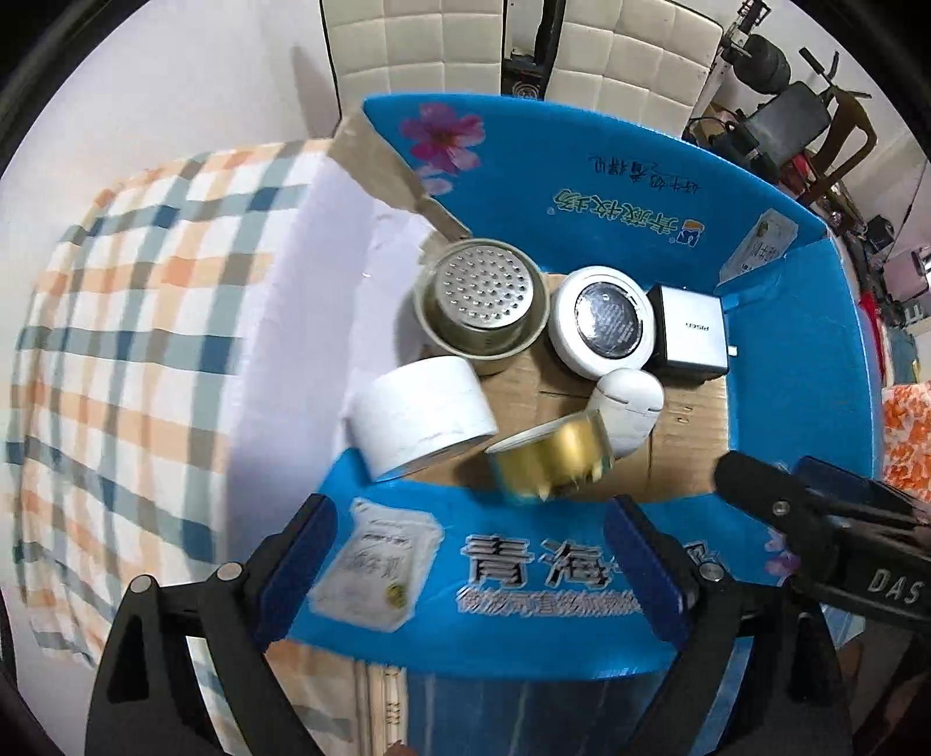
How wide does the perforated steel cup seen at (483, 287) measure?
Edge to edge, the perforated steel cup seen at (483, 287) spans 59 mm.
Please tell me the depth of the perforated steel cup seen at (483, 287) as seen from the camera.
The camera sees the perforated steel cup seen at (483, 287) at a depth of 201 mm.
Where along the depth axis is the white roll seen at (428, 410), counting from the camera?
The distance from the camera to the white roll seen at (428, 410) comes out to 180 mm.
